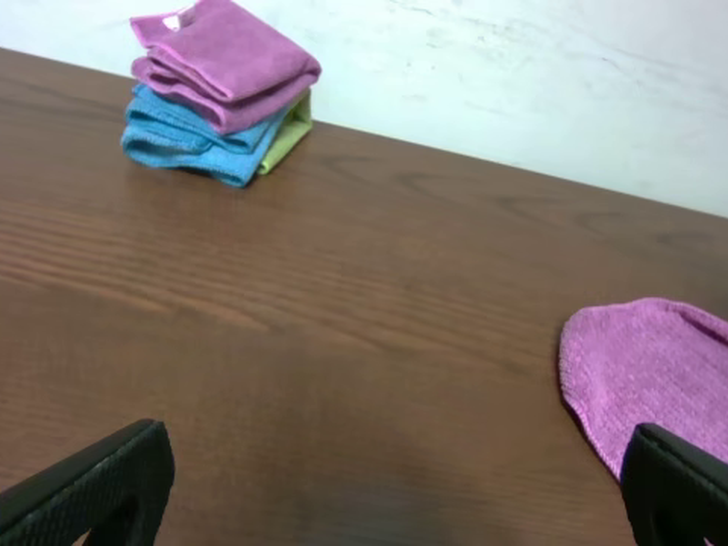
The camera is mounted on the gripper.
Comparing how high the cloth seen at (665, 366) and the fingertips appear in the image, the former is higher.
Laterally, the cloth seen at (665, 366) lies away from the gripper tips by 21cm to the right.
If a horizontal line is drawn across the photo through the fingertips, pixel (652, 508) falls below it.
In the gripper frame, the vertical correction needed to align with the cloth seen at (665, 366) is 16cm down.
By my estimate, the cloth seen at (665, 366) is 39cm from the camera.
